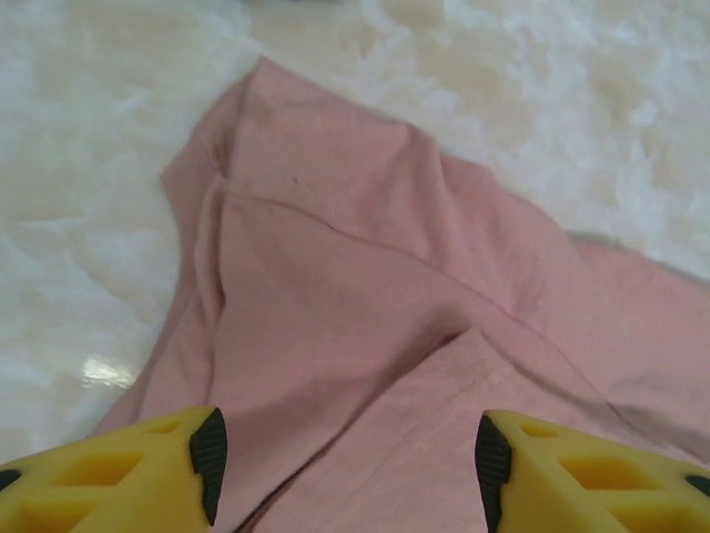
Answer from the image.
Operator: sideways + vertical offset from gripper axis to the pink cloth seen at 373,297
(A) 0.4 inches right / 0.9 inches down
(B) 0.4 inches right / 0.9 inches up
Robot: A
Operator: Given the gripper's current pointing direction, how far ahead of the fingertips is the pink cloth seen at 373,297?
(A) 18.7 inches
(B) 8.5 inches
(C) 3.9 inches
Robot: C
